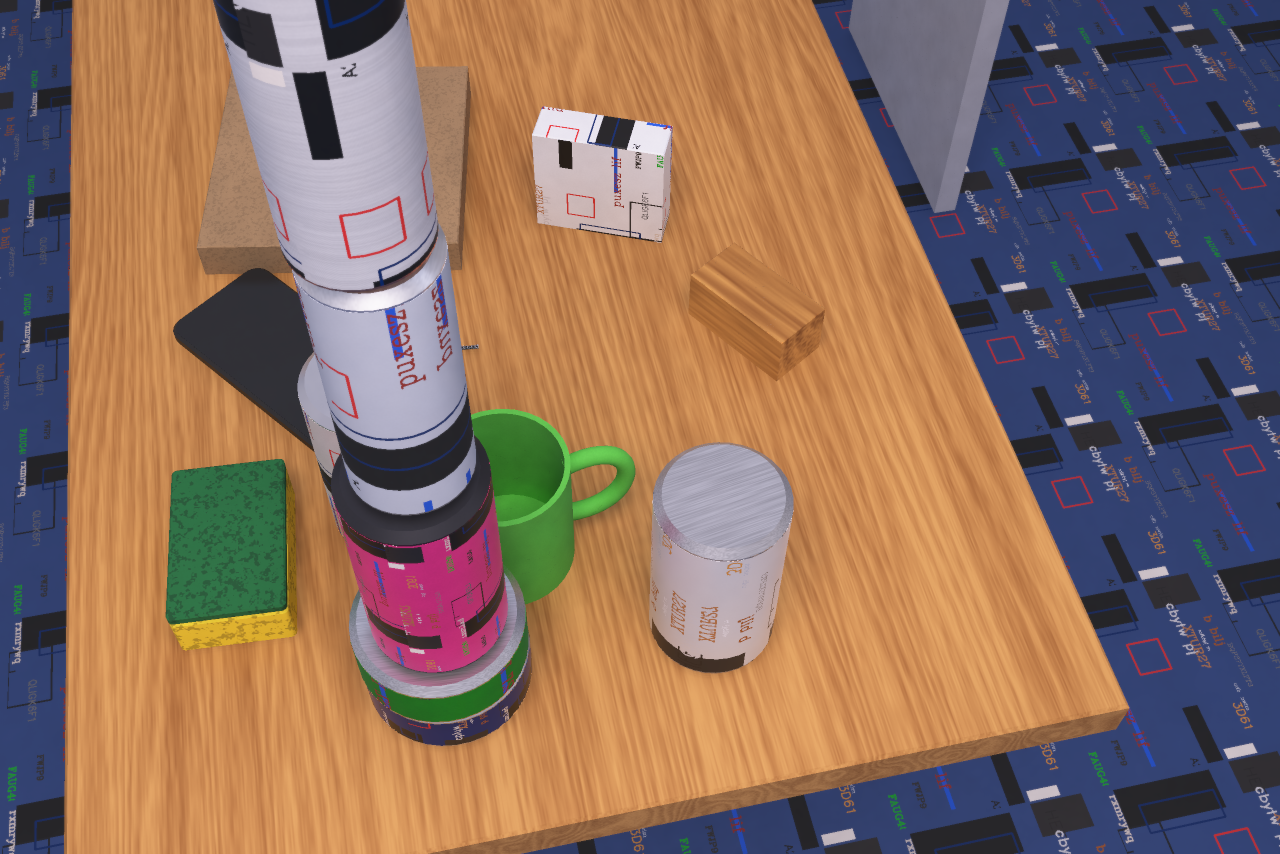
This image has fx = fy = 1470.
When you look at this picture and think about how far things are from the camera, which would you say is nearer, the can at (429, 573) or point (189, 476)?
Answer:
The nearer one is the can at (429, 573).
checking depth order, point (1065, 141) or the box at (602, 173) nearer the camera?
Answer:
The box at (602, 173), it seems.
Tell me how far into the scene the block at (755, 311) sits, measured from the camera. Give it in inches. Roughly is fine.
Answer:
Depth: 34in.
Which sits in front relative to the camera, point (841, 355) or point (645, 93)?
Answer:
The closer one is point (841, 355).
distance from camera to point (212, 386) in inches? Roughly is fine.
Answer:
34in.
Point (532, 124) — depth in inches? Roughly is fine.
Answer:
40in from the camera.
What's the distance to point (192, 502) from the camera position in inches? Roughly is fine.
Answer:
31in, roughly.
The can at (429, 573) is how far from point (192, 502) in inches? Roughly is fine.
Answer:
About 9in.
